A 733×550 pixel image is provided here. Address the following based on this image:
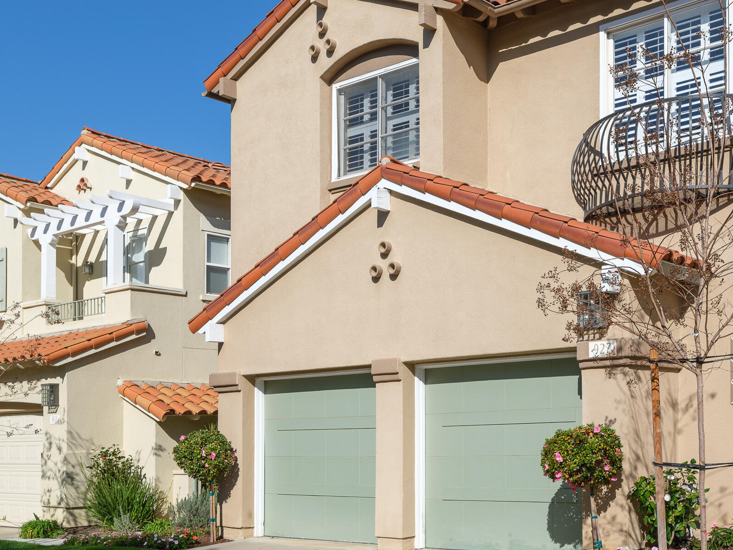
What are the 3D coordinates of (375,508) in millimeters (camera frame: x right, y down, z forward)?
(127, 3219, 14229)

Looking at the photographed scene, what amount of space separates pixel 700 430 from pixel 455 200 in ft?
17.2

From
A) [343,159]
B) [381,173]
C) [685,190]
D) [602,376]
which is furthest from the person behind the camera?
[343,159]

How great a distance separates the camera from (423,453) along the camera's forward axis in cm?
1386

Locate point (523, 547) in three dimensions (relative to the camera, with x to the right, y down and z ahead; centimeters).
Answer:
(195, 337, 1270)

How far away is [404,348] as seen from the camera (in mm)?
13789

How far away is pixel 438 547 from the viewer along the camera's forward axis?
44.8 ft

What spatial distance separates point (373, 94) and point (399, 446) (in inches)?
236

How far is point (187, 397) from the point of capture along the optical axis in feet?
64.7

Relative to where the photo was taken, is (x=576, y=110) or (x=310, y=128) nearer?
(x=576, y=110)

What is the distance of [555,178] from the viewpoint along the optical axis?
574 inches

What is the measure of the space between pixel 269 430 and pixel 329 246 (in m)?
3.24

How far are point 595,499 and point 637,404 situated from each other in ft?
3.90

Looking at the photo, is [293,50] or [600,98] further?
[293,50]

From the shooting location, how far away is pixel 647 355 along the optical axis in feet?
38.1

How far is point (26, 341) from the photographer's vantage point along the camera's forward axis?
21213 mm

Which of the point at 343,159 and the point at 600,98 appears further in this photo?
the point at 343,159

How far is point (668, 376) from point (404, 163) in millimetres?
5516

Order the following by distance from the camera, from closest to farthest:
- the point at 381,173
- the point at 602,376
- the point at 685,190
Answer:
the point at 685,190 → the point at 602,376 → the point at 381,173

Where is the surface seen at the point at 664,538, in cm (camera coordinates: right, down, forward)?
(257, 228, 879)

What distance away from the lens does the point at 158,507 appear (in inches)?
727

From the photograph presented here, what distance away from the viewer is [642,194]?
9.93m

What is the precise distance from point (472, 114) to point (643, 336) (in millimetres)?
7028
